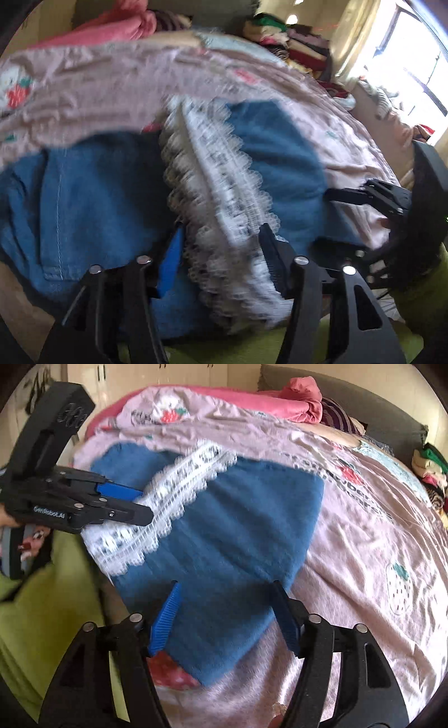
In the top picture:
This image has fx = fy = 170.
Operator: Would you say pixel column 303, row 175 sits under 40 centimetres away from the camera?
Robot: Yes
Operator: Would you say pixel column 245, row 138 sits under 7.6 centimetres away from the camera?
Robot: No
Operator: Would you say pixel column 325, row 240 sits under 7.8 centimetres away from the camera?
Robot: No
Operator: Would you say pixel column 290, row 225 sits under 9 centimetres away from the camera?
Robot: No
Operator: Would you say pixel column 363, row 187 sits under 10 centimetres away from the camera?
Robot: No
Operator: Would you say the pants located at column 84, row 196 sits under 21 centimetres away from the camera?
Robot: Yes
